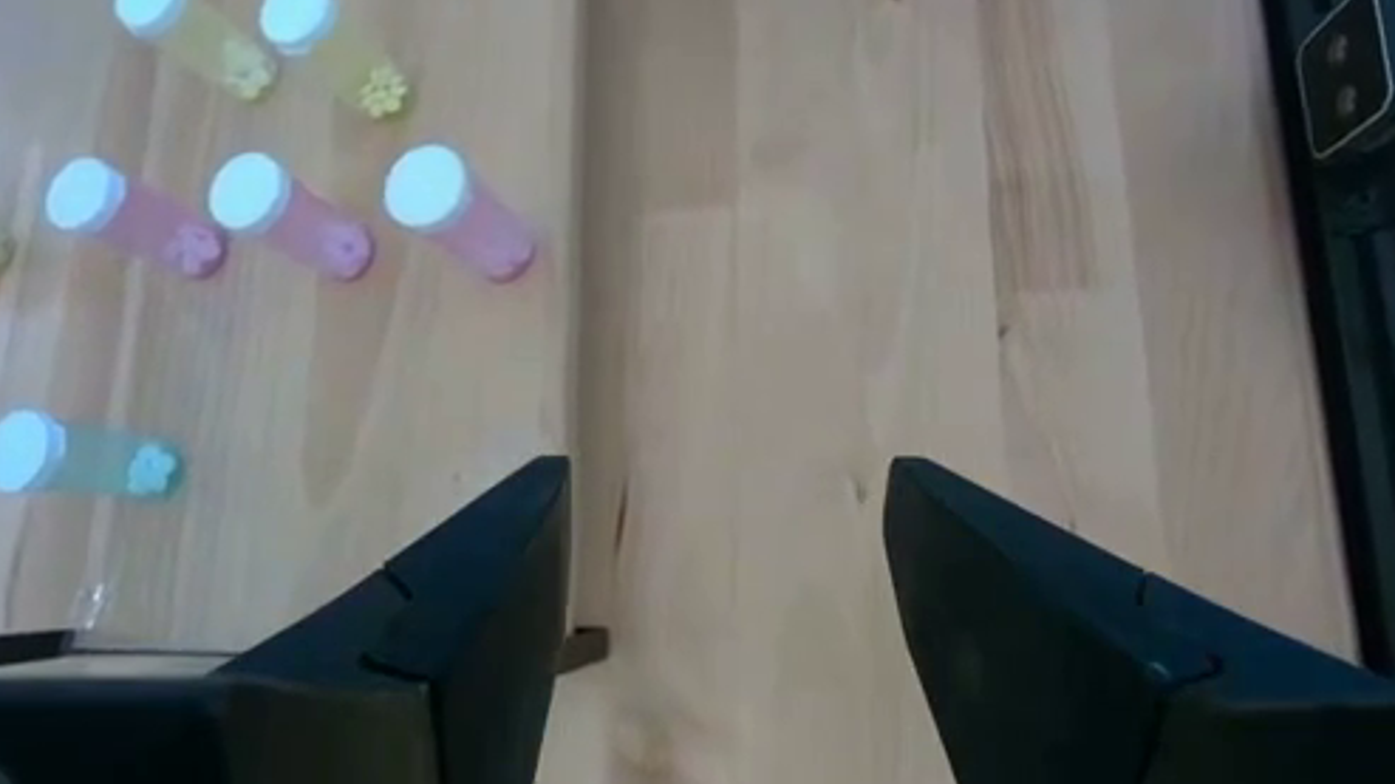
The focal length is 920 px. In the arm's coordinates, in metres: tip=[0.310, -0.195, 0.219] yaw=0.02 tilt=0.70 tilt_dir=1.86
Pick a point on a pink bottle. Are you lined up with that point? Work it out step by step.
Pink bottle: at (442, 205)
Spot straight below the gripper: (818, 609)
Gap right in the picture ≈ -0.098 m
Gap up in the picture ≈ 0.111 m
Picture right, in the arm's axes = (cos(yaw), sin(yaw)) = (cos(0.02), sin(0.02)) = (1.000, 0.020)
Picture up, in the arm's axes = (-sin(yaw), cos(yaw)) = (-0.020, 1.000)
Move = gap right * picture right + gap up * picture up = -0.098 * (1.000, 0.020) + 0.111 * (-0.020, 1.000) = (-0.100, 0.109) m
New position = tip + move = (0.310, -0.195) + (-0.100, 0.109) = (0.210, -0.086) m
Distance to move = sqrt((-0.100)^2 + 0.109^2) = 0.148 m
Lined up (within 0.02 m)? 0.148 >= 0.02, so no
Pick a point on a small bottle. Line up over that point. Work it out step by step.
Small bottle: at (159, 7)
Spot straight below the gripper: (818, 609)
Gap right in the picture ≈ -0.213 m
Gap up in the picture ≈ 0.202 m
Picture right, in the arm's axes = (cos(yaw), sin(yaw)) = (cos(0.02), sin(0.02)) = (1.000, 0.020)
Picture up, in the arm's axes = (-sin(yaw), cos(yaw)) = (-0.020, 1.000)
Move = gap right * picture right + gap up * picture up = -0.213 * (1.000, 0.020) + 0.202 * (-0.020, 1.000) = (-0.217, 0.198) m
New position = tip + move = (0.310, -0.195) + (-0.217, 0.198) = (0.093, 0.003) m
Distance to move = sqrt((-0.217)^2 + 0.198^2) = 0.294 m
Lined up before the move (within 0.02 m)? 0.294 >= 0.02, so no
